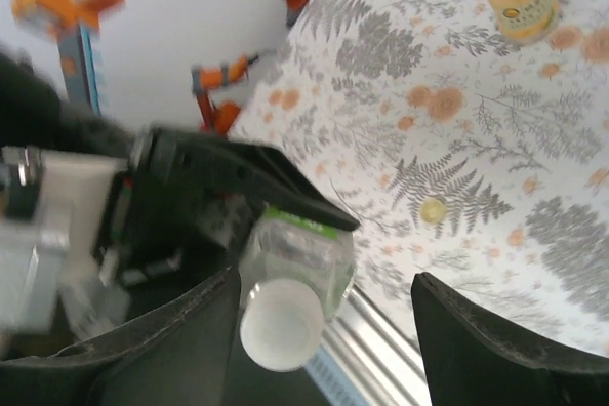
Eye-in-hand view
To avoid the loose yellowish cap near (433, 210), the gripper should sidestep left.
The answer for where the white cap near (282, 335) is vertically in the image relative to the loose yellowish cap near (433, 210) is down.
To reach the loose yellowish cap near (433, 210), the white cap near (282, 335) would have to move horizontally in the image, toward the right.
the depth move for the white cap near (282, 335) to reach the loose yellowish cap near (433, 210), relative to the camera, is farther
